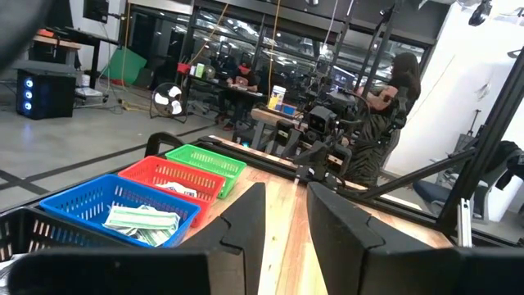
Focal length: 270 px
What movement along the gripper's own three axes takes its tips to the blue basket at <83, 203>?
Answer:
25.4 cm to the left / 13.3 cm down / 21.0 cm forward.
